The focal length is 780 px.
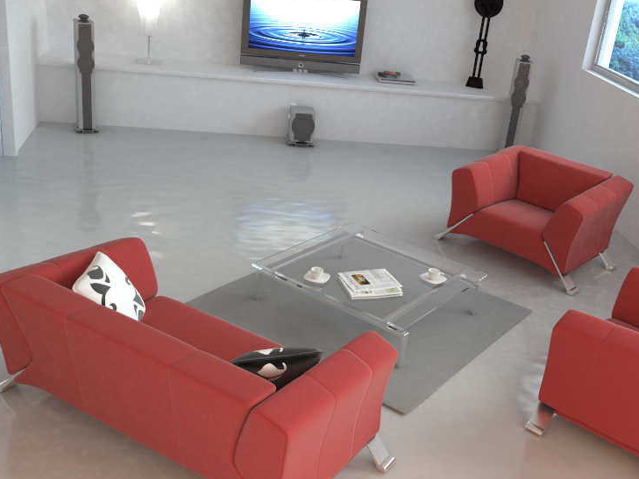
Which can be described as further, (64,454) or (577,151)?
(577,151)

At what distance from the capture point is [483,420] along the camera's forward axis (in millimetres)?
4198

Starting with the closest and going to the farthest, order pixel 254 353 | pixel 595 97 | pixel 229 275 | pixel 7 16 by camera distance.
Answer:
pixel 254 353, pixel 229 275, pixel 7 16, pixel 595 97

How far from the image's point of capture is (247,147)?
828cm

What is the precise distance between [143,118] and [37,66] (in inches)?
45.6

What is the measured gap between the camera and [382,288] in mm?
4833

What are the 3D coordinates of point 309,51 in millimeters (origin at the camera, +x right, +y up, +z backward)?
(-105, 2119, -8778)

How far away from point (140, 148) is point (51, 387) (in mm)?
4453

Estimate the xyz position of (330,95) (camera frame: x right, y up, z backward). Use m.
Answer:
(0.12, 1.60, -8.64)

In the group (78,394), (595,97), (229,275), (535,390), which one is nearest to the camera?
(78,394)

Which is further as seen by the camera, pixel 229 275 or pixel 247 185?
pixel 247 185

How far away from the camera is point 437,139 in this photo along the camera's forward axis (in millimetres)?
9009

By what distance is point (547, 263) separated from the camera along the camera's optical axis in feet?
19.0

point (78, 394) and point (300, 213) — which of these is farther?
point (300, 213)

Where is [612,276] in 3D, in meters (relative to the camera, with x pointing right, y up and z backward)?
(2.35, -0.30, -6.12)

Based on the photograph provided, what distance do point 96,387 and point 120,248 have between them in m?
0.91

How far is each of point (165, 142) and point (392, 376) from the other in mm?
4564

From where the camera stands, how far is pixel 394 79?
887 centimetres

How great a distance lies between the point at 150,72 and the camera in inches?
326

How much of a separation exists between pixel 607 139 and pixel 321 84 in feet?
10.1

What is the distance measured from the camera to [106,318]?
3.42 m

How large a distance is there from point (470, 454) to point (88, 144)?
5.37 meters

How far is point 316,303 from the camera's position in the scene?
5.24 metres
